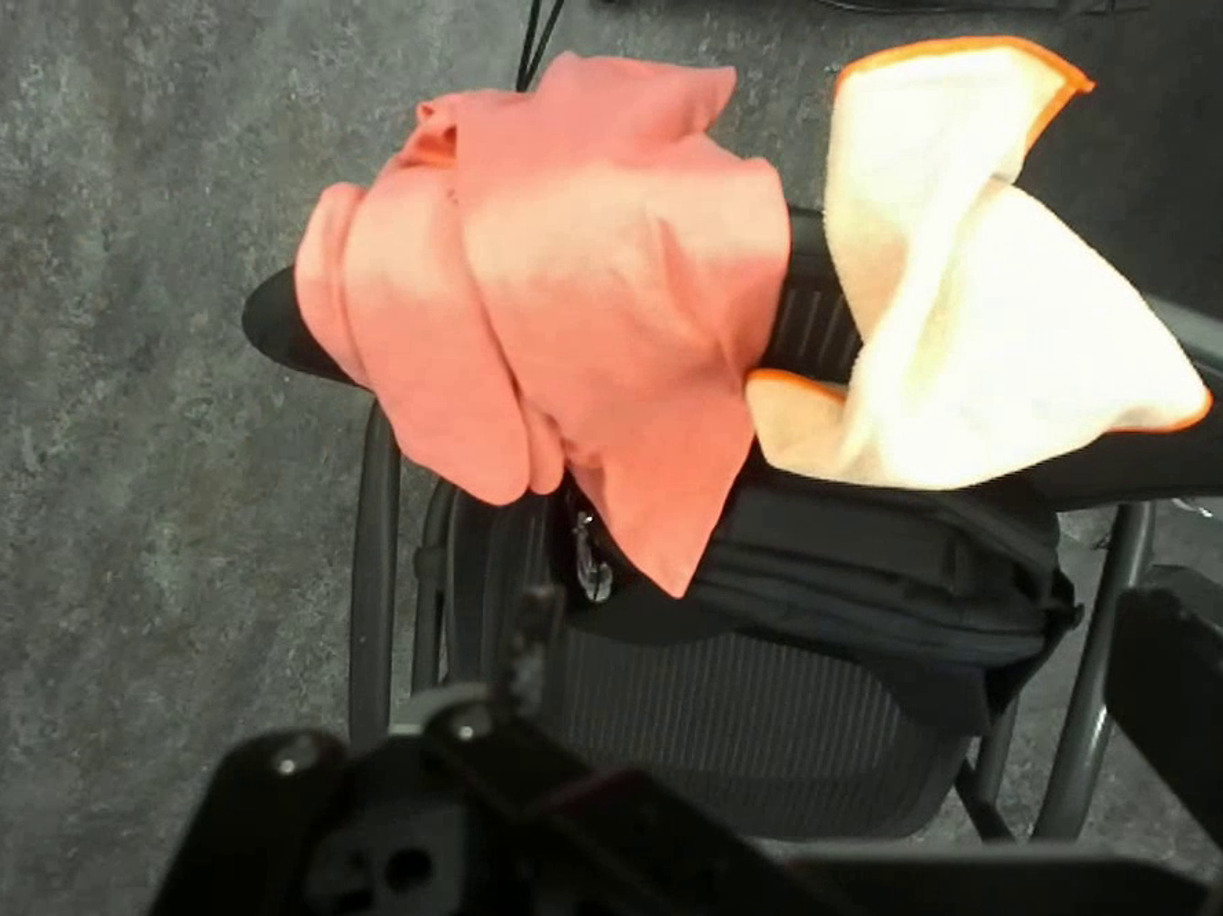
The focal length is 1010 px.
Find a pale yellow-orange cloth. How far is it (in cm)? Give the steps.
Location: (988, 330)
Edge pixels: (883, 53), (999, 476)
Size in pixels = sqrt((999 - 883)^2 + (476 - 53)^2) = 439 px
Actual size ≈ 17.0 cm
Depth = focal length * actual size / size in pixels = 1010 * 17.0 / 439 = 39.1 cm
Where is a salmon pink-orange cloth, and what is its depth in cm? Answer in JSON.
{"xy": [603, 277], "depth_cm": 38.5}
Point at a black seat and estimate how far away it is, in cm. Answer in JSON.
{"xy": [740, 717], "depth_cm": 101.3}
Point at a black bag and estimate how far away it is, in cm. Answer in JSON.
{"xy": [892, 564], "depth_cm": 53.5}
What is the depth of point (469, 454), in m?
0.483
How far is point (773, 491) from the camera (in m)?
0.526
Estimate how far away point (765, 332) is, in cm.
42.6
